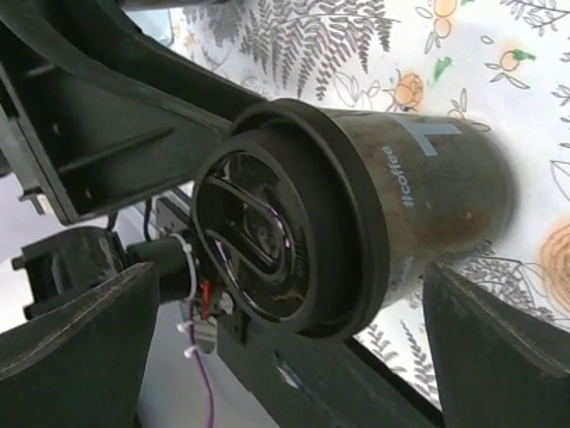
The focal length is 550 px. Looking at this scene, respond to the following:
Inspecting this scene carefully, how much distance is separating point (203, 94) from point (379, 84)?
9.2cm

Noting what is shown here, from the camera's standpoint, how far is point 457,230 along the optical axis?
7.90 inches

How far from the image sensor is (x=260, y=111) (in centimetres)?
19.3

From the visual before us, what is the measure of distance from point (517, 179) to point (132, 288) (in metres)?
0.168

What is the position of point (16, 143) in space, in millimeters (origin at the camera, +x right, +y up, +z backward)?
(-111, 29, -226)

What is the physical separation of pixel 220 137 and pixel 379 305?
0.323ft

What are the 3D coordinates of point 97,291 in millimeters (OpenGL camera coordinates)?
(-41, -17, -122)

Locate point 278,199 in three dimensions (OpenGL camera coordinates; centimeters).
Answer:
(-0.2, 0.5, -17.9)

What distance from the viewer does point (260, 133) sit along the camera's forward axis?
0.607ft

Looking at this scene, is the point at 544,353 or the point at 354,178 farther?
the point at 354,178

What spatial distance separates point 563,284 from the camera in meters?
0.216

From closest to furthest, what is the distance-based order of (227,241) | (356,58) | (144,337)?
(144,337) → (227,241) → (356,58)

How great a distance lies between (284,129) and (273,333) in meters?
0.277

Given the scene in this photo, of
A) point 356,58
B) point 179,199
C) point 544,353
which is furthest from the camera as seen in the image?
point 179,199

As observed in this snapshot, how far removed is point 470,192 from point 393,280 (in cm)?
5.3

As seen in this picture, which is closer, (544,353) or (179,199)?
(544,353)

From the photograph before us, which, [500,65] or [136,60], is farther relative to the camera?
[136,60]

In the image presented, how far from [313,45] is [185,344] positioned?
39.9cm

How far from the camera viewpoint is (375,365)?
0.332 meters

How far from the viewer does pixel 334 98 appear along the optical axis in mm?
319

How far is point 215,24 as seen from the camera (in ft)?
1.408

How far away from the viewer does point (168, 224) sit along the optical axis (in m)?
0.577

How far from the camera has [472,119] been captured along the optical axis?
0.240m
